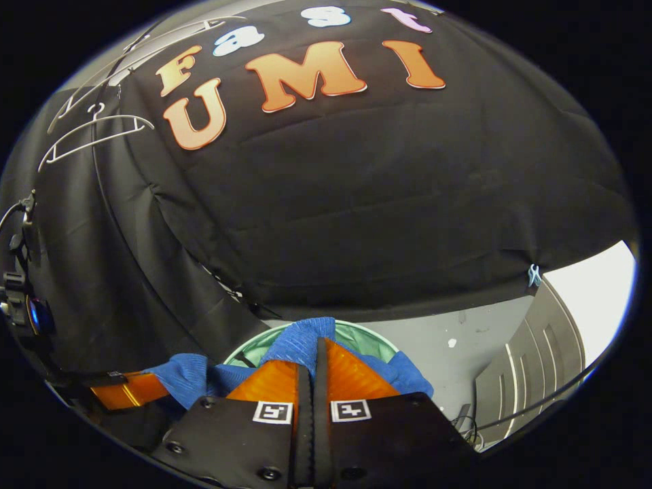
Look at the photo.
Query: In the actual world, the spot at (299, 339) is how far from the point at (284, 177)? Answer in metres. Leave out the unit.
Result: 0.712
Query: Which is nearer to the camera, would you say: the point at (422, 175) or the point at (310, 272)?
Result: point at (422, 175)
Query: Quick one: depth of the point at (451, 214)? Answer in metres. Leave out the unit.
Result: 0.757
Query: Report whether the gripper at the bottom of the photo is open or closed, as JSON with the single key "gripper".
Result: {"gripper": "closed"}
Query: Which one is less deep in the scene, the point at (284, 177) or the spot at (299, 339)?
Result: spot at (299, 339)
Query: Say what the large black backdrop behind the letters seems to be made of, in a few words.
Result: Black fabric
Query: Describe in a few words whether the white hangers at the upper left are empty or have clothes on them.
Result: Empty, no clothes on them
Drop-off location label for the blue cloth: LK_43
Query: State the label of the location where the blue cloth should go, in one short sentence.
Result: The blue cloth should go to location LK_43.
